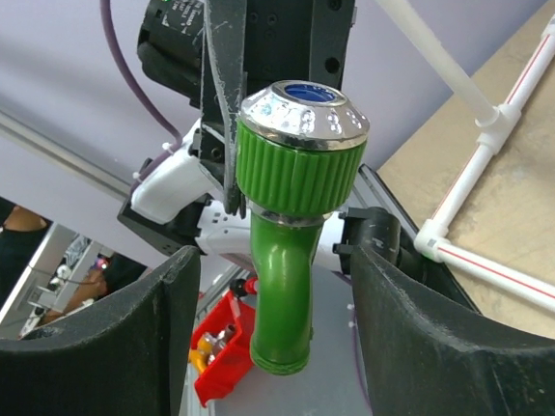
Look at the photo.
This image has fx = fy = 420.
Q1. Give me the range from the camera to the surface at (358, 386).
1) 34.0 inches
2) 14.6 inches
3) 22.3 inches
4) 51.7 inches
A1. 3)

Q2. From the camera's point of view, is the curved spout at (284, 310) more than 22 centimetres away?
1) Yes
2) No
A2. 2)

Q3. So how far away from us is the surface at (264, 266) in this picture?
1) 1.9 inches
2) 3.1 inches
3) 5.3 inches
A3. 3)

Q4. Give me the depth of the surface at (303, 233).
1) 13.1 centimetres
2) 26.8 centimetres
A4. 1)

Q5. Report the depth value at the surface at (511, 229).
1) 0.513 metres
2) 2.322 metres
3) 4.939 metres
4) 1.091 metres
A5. 1)

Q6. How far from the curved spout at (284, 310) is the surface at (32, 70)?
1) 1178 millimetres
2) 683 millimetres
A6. 2)

